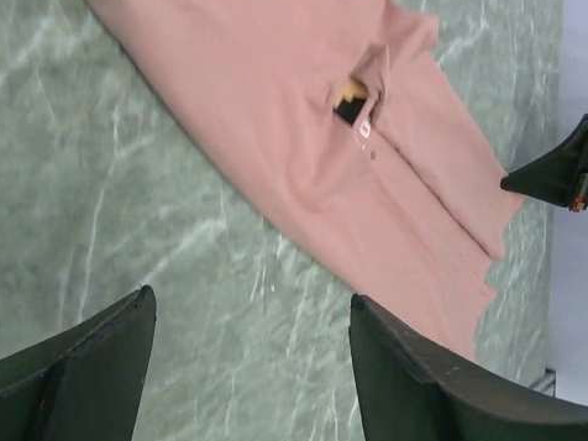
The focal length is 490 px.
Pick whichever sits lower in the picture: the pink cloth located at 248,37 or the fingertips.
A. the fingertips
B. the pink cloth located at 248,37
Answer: A.
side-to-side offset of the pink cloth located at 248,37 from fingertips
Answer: left: 1.2 centimeters
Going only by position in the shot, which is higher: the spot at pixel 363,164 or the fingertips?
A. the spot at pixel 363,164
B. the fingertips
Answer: A.
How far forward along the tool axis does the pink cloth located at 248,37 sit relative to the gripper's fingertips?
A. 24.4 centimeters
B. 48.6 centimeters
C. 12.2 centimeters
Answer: A.
